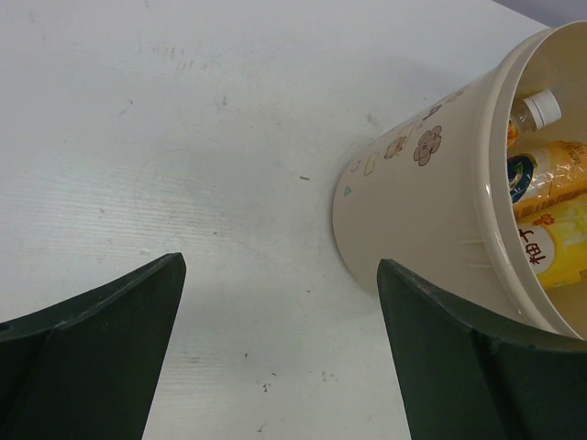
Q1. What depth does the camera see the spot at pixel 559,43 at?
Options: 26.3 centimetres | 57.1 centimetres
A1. 26.3 centimetres

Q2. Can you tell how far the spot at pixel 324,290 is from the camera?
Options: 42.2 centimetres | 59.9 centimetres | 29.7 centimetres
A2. 42.2 centimetres

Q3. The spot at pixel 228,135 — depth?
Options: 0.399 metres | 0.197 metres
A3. 0.399 metres

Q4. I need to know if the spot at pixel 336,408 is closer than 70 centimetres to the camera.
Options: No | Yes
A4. Yes

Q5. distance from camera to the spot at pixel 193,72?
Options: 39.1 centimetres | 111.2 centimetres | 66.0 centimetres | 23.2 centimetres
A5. 39.1 centimetres

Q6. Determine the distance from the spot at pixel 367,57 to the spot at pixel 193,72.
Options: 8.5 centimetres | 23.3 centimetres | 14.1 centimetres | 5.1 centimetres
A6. 23.3 centimetres

